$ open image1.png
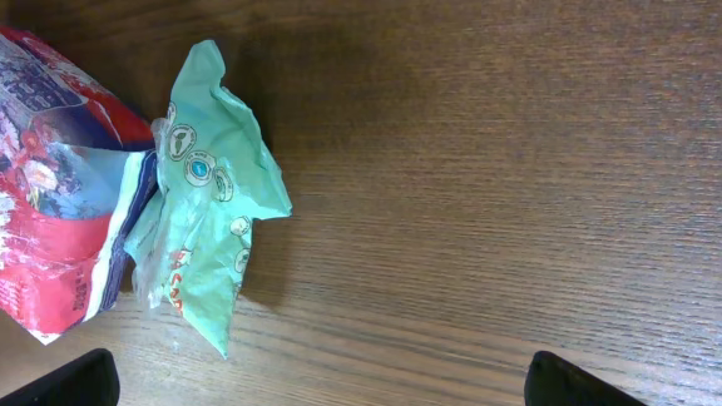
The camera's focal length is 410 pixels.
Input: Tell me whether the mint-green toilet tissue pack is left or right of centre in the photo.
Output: left
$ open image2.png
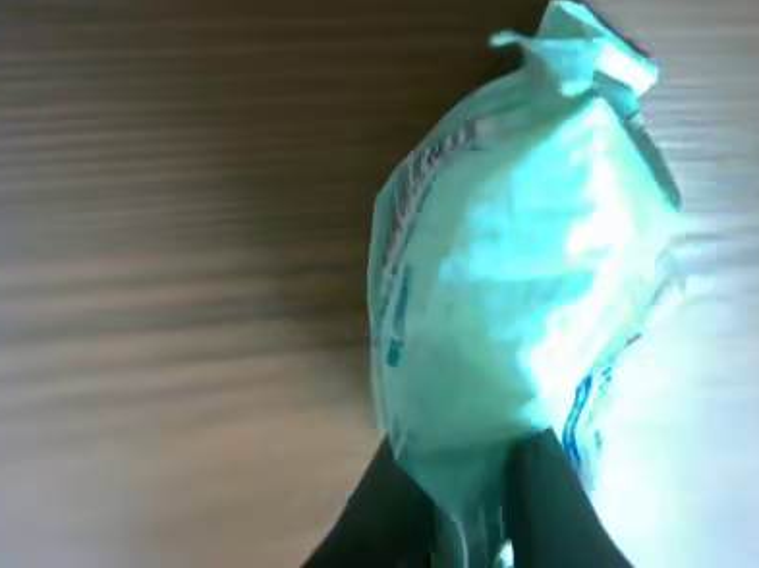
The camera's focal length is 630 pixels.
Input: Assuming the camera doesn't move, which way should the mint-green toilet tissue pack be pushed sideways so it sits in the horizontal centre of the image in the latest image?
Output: left
